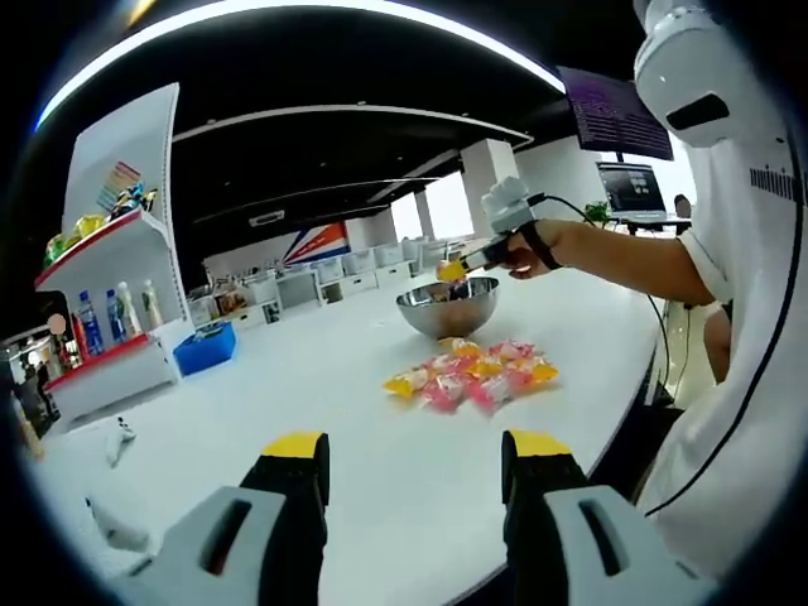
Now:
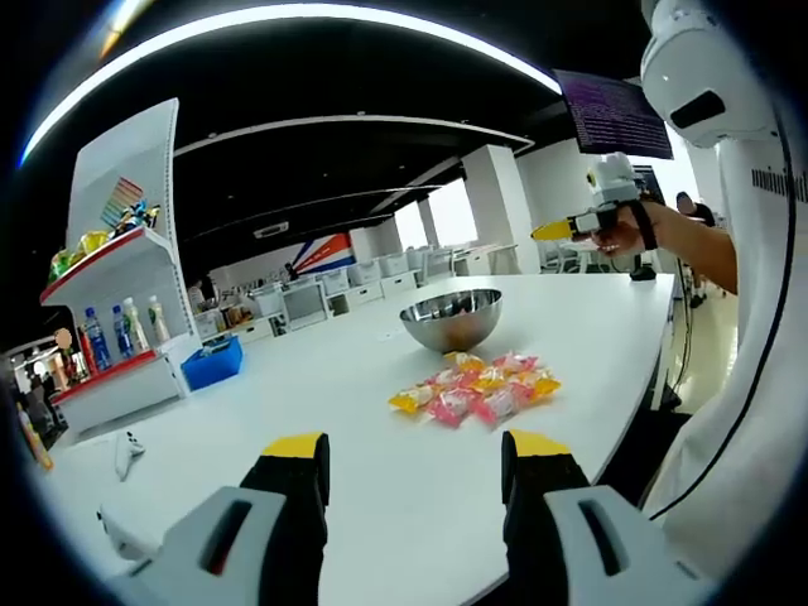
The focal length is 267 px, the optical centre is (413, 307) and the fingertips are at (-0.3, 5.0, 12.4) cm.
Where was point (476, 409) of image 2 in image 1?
[473, 394]
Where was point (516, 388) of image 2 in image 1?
[514, 374]
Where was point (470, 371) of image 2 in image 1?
[466, 357]
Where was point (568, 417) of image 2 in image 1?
[566, 404]
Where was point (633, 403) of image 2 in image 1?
[628, 397]
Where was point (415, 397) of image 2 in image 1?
[411, 380]
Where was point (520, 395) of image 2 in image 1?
[518, 381]
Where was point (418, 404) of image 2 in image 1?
[414, 388]
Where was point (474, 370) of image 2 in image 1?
[470, 355]
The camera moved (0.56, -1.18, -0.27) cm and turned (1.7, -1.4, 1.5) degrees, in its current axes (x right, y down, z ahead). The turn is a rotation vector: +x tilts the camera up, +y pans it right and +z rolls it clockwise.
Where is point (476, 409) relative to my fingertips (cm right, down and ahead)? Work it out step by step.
Match in image 1: (473, 394)
Lens distortion: small
Without the rotation = (473, 394) rotated by (-1.7, 1.4, -1.5) degrees = (483, 402)
Parallax in x = 483 − 476 = 7 px, too small to triangulate
Estimated depth ≈ 29.2 cm
Right of the camera ≈ 7.4 cm
Down from the camera ≈ 12.1 cm
Offset = (right, down, depth) − fingertips = (7.4, 12.1, 29.2) − (-0.3, 5.0, 12.4) = (7.7, 7.1, 16.8) cm
Between the fingers? no
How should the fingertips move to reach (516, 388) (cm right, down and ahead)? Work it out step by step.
Match in image 1: (514, 374)
Lens distortion: small
Without the rotation = (514, 374) rotated by (-1.7, 1.4, -1.5) degrees = (524, 380)
Parallax in x = 524 − 516 = 8 px, too small to triangulate
Estimated depth ≈ 29.0 cm
Right of the camera ≈ 12.3 cm
Down from the camera ≈ 9.6 cm
Offset = (right, down, depth) − fingertips = (12.3, 9.6, 29.0) − (-0.3, 5.0, 12.4) = (12.6, 4.6, 16.6) cm
Between the fingers? no
